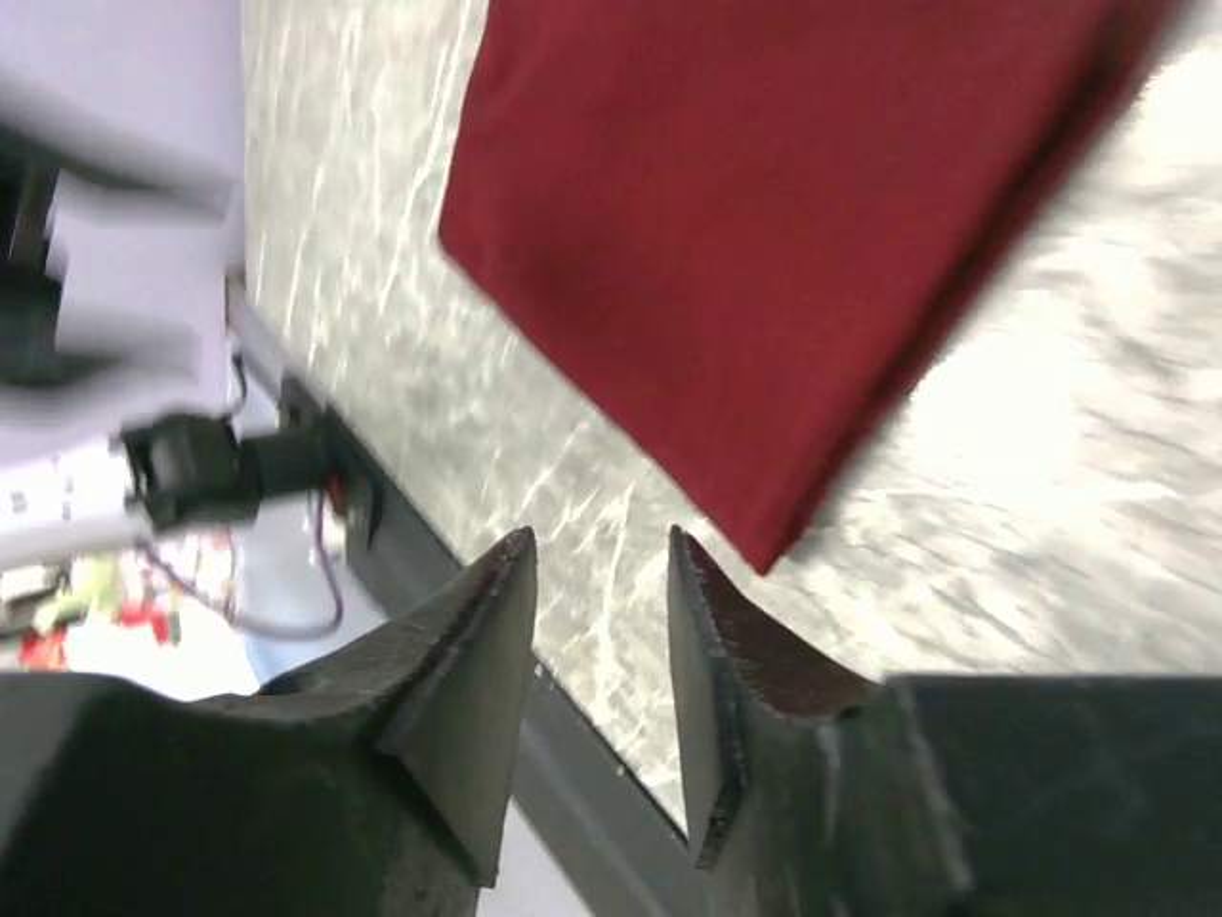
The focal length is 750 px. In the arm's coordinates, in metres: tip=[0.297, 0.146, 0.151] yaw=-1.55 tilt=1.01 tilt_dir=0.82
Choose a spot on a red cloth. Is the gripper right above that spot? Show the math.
Red cloth: at (736, 209)
Going straight down, the gripper lands at: (944, 444)
Offset right in the picture ≈ -0.072 m
Offset up in the picture ≈ 0.074 m
Picture right, in the arm's axes = (cos(yaw), sin(yaw)) = (cos(-1.55), sin(-1.55)) = (0.021, -1.000)
Picture up, in the arm's axes = (-sin(yaw), cos(yaw)) = (1.000, 0.021)
Move = offset right * picture right + offset up * picture up = -0.072 * (0.021, -1.000) + 0.074 * (1.000, 0.021) = (0.072, 0.074) m
New position = tip + move = (0.297, 0.146) + (0.072, 0.074) = (0.369, 0.220) m
Distance to move = sqrt(0.072^2 + 0.074^2) = 0.103 m
Lined up (within 0.02 m)? 0.103 >= 0.02, so no
